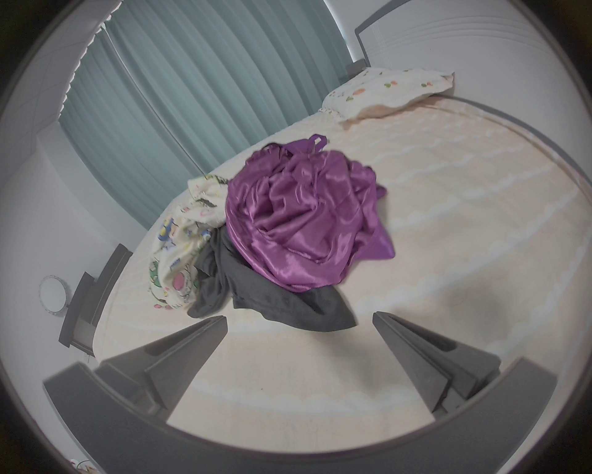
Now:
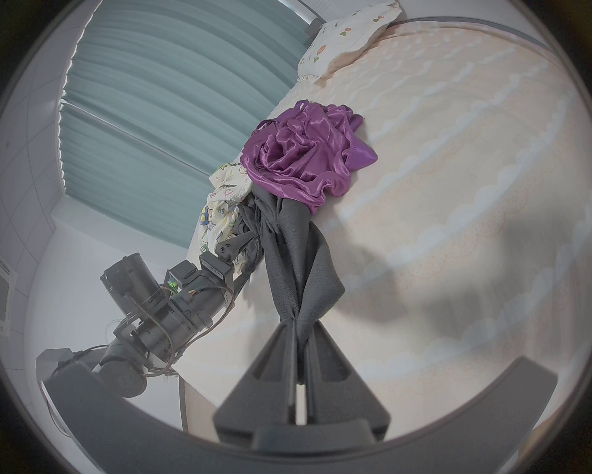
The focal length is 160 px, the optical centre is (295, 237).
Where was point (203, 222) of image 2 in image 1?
[162, 237]
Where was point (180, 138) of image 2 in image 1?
[186, 119]
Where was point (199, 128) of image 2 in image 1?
[208, 117]
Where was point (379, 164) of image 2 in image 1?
[394, 265]
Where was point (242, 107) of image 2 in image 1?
[258, 115]
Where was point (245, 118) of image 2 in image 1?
[256, 126]
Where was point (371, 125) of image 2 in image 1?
[395, 208]
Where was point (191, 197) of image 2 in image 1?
[172, 181]
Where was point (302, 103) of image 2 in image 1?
[318, 137]
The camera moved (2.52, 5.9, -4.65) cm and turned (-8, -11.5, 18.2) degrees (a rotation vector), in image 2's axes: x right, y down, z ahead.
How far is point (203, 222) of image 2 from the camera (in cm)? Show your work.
Match in image 1: (162, 237)
Lens distortion: too large to triangulate
Depth ≈ 30.5 cm
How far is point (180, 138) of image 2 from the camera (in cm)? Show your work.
Match in image 1: (186, 119)
Lens distortion: too large to triangulate
Depth ≈ 119.6 cm
